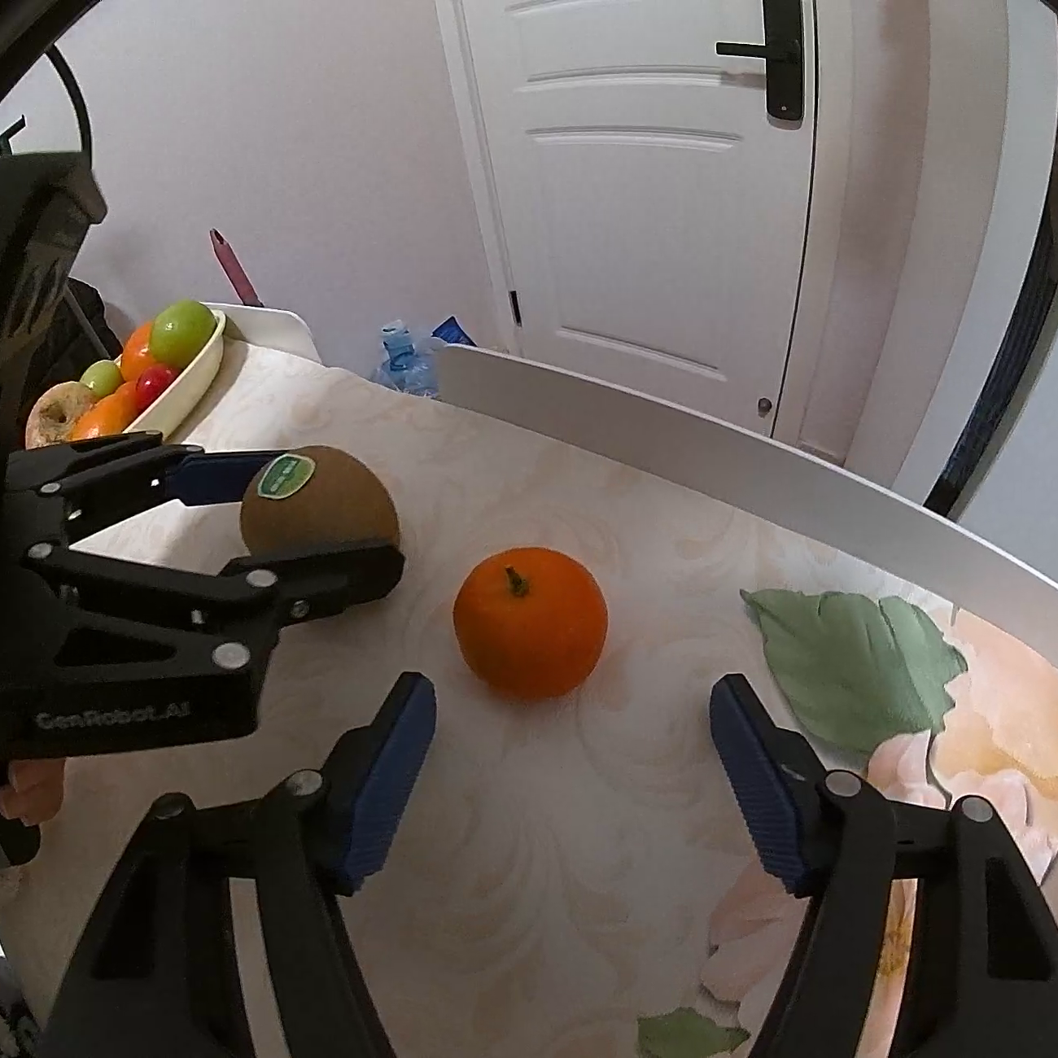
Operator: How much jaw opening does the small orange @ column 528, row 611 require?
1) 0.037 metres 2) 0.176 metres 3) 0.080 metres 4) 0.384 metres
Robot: 1
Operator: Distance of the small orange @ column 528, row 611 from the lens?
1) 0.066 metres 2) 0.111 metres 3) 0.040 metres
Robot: 2
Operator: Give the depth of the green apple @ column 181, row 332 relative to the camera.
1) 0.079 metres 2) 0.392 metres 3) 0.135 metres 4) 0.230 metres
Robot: 4
